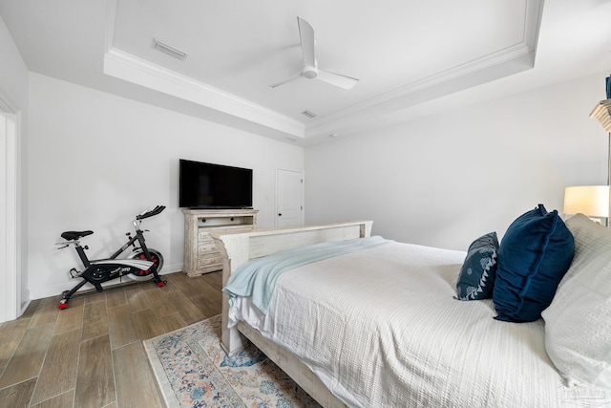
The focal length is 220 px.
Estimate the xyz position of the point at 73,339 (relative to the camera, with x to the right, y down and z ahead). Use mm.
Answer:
(-1891, 1107, 1811)

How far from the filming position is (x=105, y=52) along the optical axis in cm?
229

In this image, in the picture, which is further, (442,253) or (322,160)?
(322,160)

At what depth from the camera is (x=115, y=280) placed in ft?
9.82

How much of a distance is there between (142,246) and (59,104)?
6.32 feet

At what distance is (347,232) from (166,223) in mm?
2755

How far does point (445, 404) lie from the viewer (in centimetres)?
69

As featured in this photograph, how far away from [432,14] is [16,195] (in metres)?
4.16

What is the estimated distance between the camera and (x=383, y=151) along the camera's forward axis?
406 cm

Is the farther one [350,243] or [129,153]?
[129,153]

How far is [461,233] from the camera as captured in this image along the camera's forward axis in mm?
3229

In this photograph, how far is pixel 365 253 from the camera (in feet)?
6.70

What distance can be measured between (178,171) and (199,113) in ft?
3.20

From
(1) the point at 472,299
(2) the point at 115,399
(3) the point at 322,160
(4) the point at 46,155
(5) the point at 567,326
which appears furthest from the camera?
(3) the point at 322,160

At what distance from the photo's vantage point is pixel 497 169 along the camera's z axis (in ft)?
9.67

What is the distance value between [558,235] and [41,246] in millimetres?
4398

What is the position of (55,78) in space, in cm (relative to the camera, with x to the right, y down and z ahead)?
(-294, -147, 261)

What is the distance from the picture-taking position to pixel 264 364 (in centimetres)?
160

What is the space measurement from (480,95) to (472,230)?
181cm

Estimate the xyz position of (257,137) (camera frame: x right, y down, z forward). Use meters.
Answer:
(-0.99, -1.37, 4.55)

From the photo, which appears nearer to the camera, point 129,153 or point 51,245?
point 51,245

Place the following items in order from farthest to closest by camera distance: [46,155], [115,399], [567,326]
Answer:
[46,155]
[115,399]
[567,326]

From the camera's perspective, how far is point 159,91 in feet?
9.25
